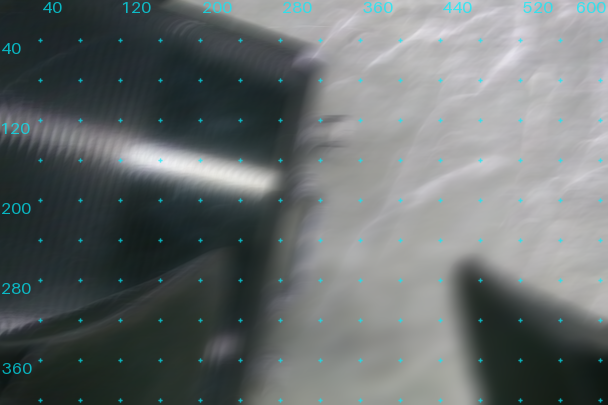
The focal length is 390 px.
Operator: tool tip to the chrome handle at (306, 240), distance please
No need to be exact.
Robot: 198 millimeters
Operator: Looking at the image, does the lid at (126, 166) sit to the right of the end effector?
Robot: no
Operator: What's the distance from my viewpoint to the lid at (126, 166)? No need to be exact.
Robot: 254 millimeters
